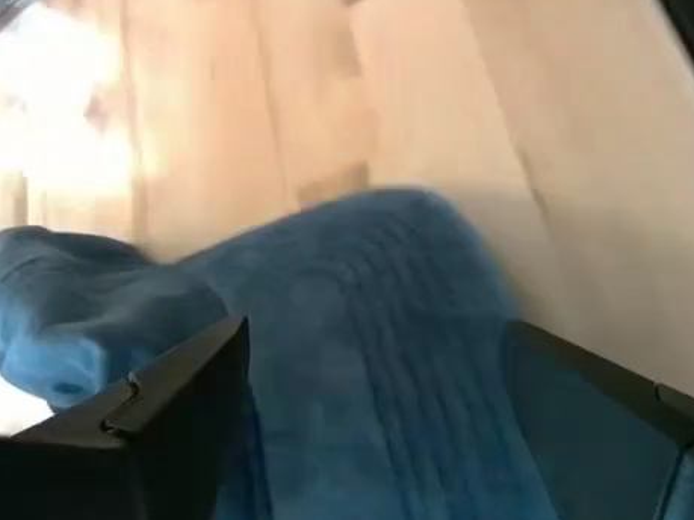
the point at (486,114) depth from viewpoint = 17.1 centimetres.
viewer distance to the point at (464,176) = 17.0 centimetres.
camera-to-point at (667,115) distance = 14.6 centimetres.
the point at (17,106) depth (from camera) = 32.5 centimetres.
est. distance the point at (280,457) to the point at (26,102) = 30.5 centimetres.
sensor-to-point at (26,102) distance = 32.0 centimetres.
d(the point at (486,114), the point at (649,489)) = 13.4 centimetres.
